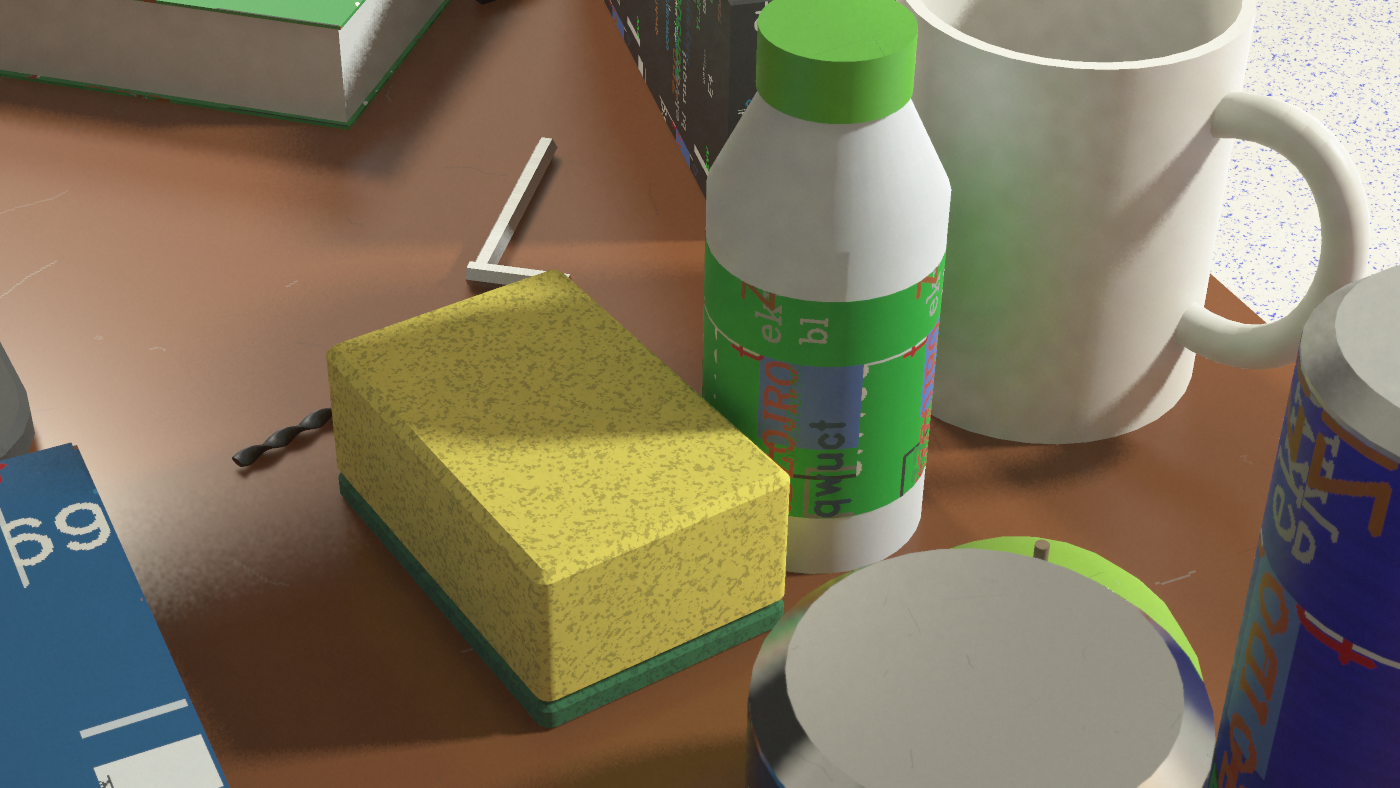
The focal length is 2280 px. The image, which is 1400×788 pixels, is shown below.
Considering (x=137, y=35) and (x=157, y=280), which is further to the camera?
(x=137, y=35)

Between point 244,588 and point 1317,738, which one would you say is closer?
point 1317,738

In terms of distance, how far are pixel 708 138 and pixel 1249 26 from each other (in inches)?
6.11

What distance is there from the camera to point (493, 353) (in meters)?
0.470

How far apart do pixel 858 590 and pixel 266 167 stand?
37.0 cm

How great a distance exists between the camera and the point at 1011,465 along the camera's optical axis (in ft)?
1.662

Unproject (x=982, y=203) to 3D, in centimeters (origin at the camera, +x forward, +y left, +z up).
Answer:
(48.2, -6.0, 4.0)

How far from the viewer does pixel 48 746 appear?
39.0cm

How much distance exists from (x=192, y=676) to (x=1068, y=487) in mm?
191

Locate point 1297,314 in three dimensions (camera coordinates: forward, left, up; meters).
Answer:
(0.488, -0.128, 0.017)

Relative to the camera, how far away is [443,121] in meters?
0.625

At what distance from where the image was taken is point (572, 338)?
475 millimetres

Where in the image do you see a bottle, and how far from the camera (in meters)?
(830, 276), 0.432 meters

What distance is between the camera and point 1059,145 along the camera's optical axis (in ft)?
1.534

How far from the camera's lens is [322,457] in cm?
50.5

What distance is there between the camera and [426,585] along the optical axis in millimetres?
466

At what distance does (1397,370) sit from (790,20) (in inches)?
6.20

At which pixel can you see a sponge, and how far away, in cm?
[559,493], 43.4 cm

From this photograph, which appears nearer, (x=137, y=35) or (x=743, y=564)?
(x=743, y=564)
